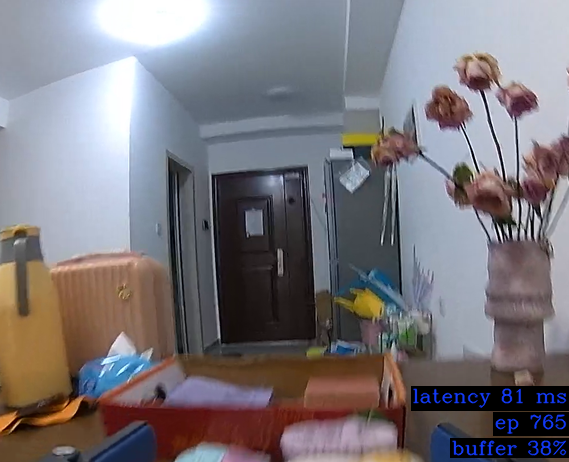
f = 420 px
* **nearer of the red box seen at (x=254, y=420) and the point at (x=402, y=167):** the red box seen at (x=254, y=420)
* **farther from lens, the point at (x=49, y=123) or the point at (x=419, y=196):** the point at (x=49, y=123)
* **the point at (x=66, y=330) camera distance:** 0.73 metres
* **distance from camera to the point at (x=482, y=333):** 1.39 metres
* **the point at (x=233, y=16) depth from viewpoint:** 2.73 metres
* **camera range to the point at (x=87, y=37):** 2.66 metres
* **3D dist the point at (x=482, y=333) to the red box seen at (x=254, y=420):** 1.28 metres
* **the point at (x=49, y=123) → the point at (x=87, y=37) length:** 0.85 metres
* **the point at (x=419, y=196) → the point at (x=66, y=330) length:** 2.15 metres
